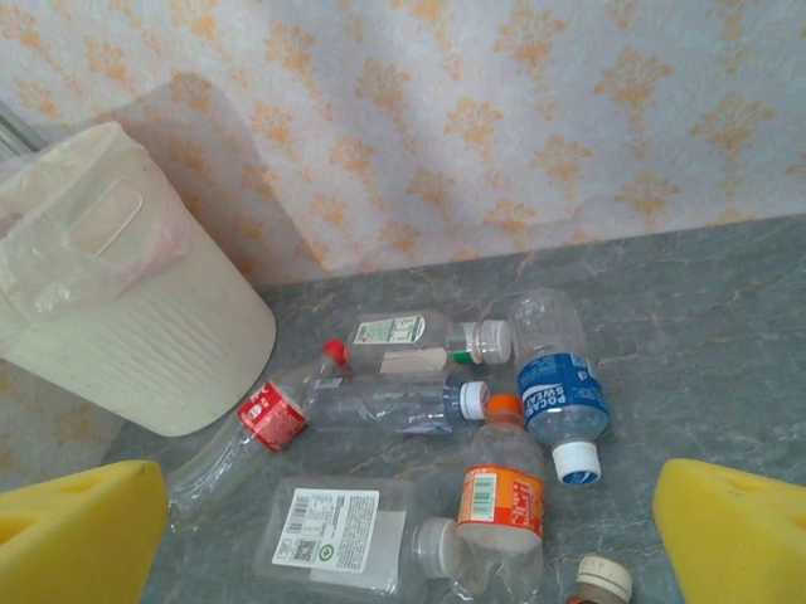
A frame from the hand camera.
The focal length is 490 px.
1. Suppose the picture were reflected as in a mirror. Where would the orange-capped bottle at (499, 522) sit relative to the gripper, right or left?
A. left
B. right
A
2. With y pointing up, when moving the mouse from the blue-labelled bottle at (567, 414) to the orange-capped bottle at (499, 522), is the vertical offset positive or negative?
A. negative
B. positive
A
